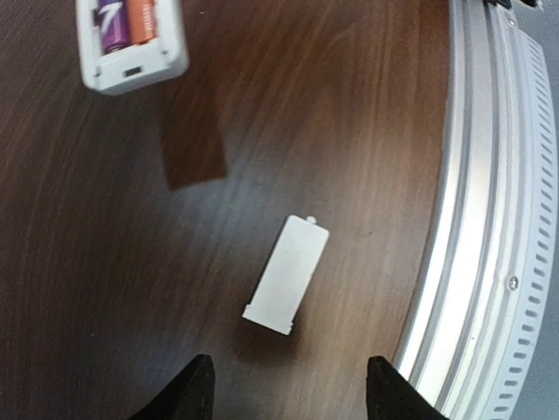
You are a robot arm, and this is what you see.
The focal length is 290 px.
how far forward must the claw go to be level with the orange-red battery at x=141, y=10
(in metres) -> 0.031m
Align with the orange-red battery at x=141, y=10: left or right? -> left
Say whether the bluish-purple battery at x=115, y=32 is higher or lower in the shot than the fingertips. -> higher
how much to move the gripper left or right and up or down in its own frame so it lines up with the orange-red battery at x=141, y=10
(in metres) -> 0.050m to the left, then 0.120m up
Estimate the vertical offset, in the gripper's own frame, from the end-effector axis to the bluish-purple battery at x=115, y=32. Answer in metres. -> 0.113m up
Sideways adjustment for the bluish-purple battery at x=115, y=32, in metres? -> 0.058m to the left
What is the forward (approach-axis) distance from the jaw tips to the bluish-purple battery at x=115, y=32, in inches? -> 1.1in
